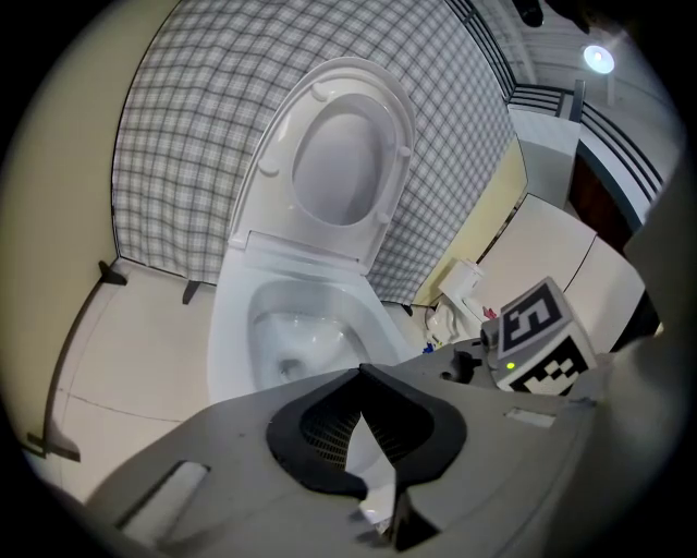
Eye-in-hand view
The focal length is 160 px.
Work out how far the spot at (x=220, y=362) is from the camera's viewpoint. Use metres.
0.143 metres
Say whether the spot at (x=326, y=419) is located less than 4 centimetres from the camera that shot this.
no
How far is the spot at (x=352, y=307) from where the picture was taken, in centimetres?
40.7 centimetres
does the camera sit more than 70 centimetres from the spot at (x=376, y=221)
no
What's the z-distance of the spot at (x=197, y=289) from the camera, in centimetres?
58.8 centimetres
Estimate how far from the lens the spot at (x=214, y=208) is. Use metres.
0.462 metres
